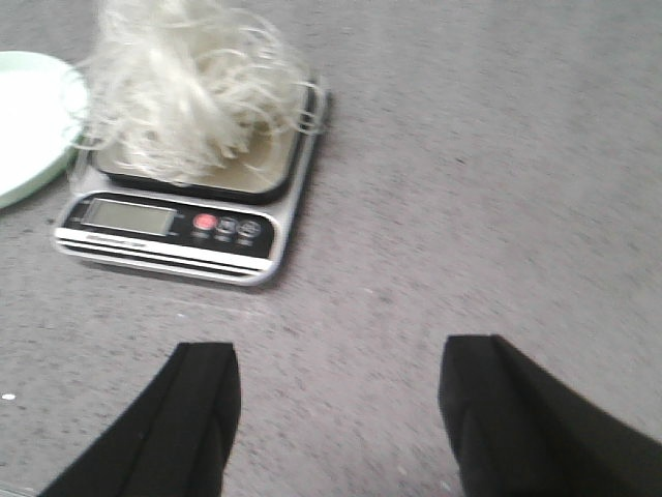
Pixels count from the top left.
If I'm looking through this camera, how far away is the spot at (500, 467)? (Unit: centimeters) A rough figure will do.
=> 7 centimeters
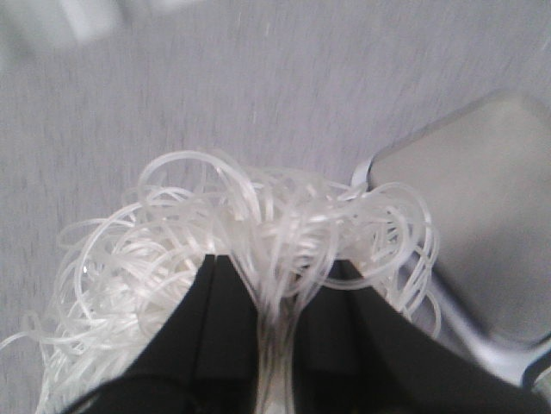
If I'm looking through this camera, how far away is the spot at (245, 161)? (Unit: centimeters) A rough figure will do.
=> 36 centimeters
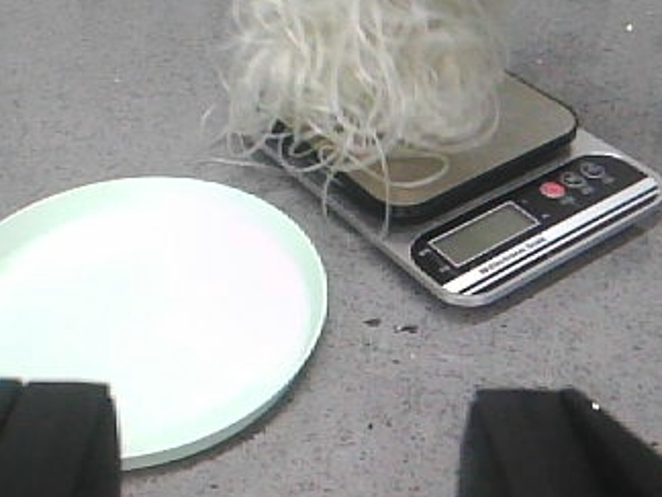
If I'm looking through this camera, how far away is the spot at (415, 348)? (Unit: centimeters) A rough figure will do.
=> 46 centimeters
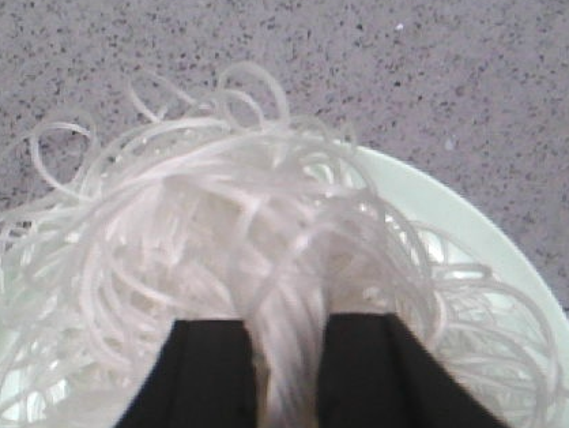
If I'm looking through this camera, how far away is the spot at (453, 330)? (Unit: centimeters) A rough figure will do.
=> 21 centimeters
